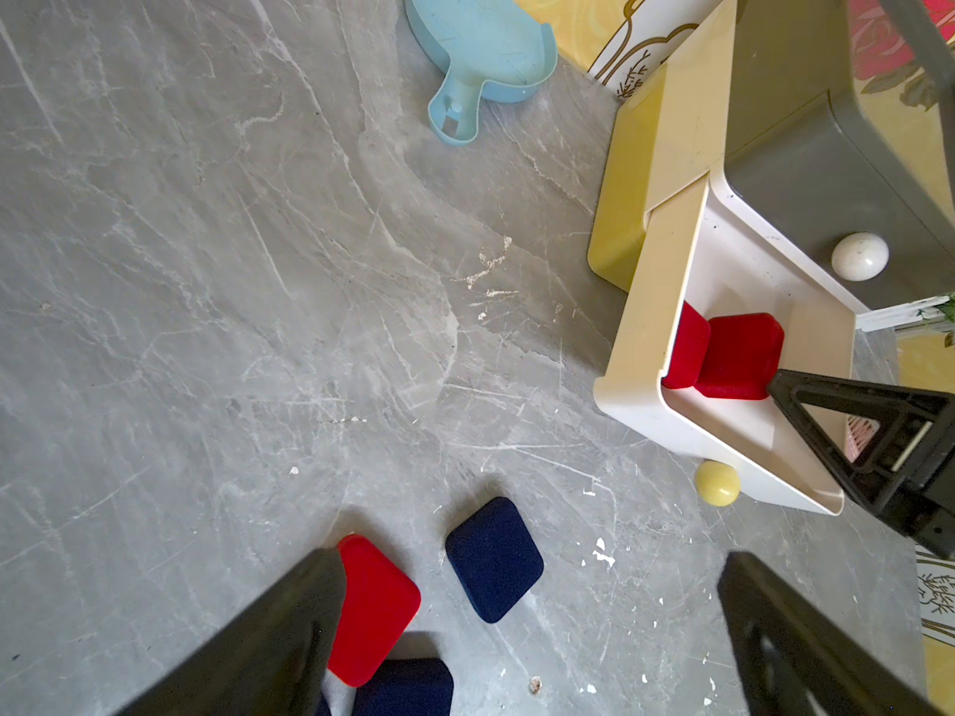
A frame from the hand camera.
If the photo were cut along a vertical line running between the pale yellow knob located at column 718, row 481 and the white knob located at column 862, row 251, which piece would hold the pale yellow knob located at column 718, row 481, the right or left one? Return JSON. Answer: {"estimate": "left"}
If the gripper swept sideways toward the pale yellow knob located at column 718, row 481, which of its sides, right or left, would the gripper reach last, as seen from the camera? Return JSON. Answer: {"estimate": "right"}
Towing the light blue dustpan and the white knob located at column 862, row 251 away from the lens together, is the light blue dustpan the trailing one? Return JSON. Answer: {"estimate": "no"}
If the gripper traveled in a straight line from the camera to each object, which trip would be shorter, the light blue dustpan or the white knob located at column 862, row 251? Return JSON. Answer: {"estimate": "the white knob"}
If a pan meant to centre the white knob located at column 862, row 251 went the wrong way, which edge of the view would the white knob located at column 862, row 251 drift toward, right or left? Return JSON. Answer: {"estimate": "right"}
